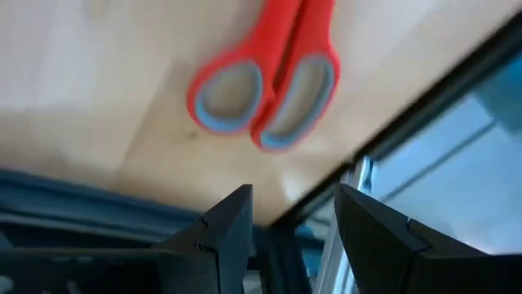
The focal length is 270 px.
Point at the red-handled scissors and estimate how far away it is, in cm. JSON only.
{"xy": [296, 17], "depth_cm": 12.1}
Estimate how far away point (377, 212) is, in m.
0.075
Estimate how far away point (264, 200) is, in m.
0.228
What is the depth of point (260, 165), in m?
0.196
